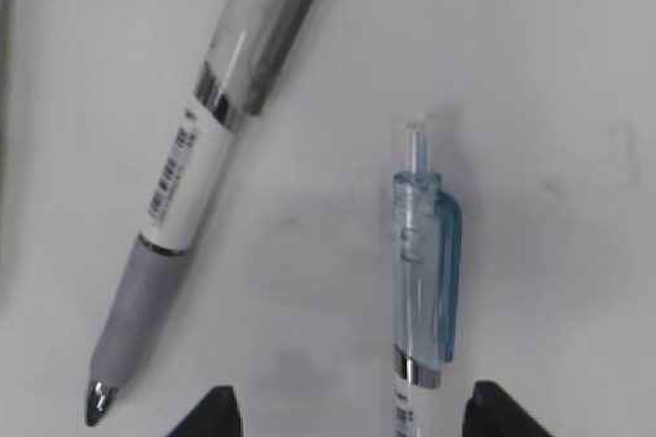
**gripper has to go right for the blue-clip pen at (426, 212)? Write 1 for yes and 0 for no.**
1

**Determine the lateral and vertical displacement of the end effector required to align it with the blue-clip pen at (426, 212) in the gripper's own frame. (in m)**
0.018m right, 0.027m up

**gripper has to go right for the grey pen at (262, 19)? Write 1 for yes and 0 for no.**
0

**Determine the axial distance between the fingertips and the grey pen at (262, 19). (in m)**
0.038m

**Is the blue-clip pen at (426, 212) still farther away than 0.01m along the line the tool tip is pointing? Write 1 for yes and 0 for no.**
1

